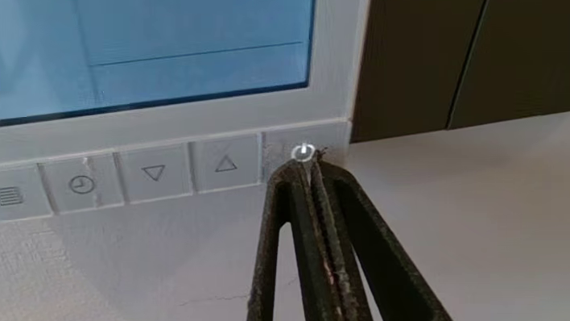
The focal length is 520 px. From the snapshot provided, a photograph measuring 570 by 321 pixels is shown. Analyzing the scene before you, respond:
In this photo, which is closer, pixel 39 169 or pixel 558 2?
pixel 39 169

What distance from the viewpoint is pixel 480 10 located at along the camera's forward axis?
12.1 centimetres

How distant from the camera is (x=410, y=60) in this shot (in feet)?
0.404

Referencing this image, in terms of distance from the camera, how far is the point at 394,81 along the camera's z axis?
0.412ft

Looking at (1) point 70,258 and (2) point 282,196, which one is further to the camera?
(1) point 70,258

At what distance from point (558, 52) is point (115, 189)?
0.112m

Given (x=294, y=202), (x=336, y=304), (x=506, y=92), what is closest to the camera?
(x=336, y=304)

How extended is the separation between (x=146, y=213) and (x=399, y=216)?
0.080m

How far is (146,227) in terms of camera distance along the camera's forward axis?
14.4cm

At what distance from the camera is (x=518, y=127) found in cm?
16.2

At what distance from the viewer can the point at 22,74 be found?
0.093m

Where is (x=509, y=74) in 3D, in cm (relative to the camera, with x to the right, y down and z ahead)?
(5.5, -2.1, 13.5)

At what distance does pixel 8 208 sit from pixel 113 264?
0.046m

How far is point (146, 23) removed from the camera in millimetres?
96

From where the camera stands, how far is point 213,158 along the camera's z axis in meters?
0.116

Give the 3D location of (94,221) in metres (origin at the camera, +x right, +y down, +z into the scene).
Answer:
(-0.053, 0.017, 0.138)

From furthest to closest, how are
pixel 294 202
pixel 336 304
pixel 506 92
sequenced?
1. pixel 506 92
2. pixel 294 202
3. pixel 336 304

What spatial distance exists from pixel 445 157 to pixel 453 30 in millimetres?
49

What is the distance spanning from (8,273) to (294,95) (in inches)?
3.83

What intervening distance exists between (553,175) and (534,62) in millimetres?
58

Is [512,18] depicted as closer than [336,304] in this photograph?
No

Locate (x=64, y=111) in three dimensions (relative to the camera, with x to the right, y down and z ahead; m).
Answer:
(-0.044, -0.010, 0.100)

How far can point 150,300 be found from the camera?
0.162 metres
